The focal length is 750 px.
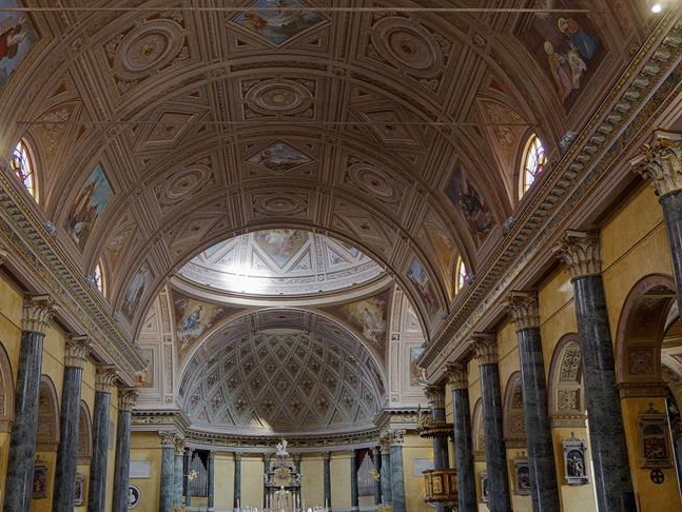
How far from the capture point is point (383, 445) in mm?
40067

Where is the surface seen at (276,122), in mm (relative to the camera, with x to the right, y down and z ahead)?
(-2060, -4235, 23859)

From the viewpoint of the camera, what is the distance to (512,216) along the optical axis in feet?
64.0

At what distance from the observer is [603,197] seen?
14452mm

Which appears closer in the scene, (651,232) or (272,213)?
(651,232)

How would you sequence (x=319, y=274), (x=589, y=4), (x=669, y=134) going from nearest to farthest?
(x=669, y=134)
(x=589, y=4)
(x=319, y=274)

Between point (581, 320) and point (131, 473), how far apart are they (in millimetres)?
28835

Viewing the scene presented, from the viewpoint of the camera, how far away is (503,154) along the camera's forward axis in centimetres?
2011

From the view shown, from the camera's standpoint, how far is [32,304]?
18473 millimetres

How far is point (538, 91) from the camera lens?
55.9 ft

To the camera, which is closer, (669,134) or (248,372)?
(669,134)

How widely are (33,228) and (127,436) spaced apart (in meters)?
13.6

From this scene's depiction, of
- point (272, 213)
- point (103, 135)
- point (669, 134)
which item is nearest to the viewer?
point (669, 134)

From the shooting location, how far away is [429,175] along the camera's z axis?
23847 millimetres

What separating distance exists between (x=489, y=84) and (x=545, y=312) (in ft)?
18.7

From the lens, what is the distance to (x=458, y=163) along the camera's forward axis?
2230cm

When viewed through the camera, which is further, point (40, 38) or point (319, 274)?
point (319, 274)

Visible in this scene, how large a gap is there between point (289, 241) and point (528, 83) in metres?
24.9

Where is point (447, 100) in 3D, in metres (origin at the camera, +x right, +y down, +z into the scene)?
(2.80, -4.13, 20.34)

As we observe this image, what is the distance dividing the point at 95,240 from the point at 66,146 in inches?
174

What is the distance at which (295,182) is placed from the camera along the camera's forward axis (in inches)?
1092

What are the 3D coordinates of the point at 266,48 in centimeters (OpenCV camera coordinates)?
(-204, -561, 2034)

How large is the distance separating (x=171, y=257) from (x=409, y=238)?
9.52 meters
